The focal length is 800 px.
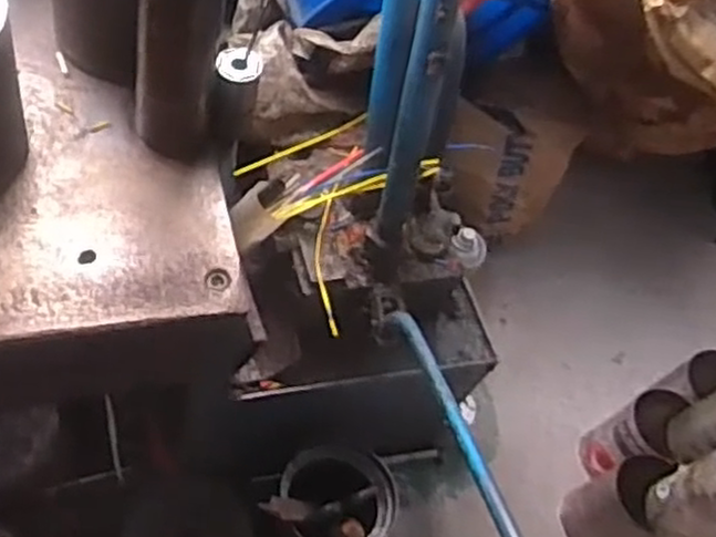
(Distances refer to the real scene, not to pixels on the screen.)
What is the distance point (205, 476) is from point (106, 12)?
0.52m

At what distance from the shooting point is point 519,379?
116.5 cm

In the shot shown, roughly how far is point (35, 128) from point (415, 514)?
2.120 ft

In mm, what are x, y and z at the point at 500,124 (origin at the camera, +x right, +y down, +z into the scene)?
(174, -190, 1109)

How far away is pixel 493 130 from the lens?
1.11 meters

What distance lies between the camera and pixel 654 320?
1.27 meters

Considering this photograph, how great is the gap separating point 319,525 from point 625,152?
2.242 feet

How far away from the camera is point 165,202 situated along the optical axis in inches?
25.64

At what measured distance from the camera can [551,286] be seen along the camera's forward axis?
1.26 meters

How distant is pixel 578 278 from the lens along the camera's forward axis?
127.5cm

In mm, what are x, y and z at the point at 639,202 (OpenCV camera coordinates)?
(393, -100, 1293)

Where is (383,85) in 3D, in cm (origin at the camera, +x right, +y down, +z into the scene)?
(1.5, -14.8, 66.1)

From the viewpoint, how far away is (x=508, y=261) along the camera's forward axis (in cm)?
125.4

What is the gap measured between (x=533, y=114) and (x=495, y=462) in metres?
0.47

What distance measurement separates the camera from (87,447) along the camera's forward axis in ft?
2.87

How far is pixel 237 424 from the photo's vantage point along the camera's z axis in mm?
911
